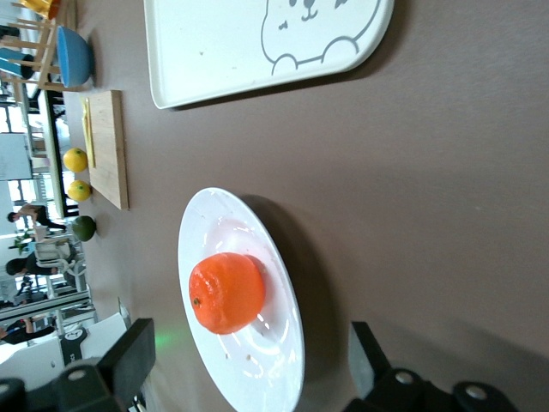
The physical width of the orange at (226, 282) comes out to 6.7 cm.
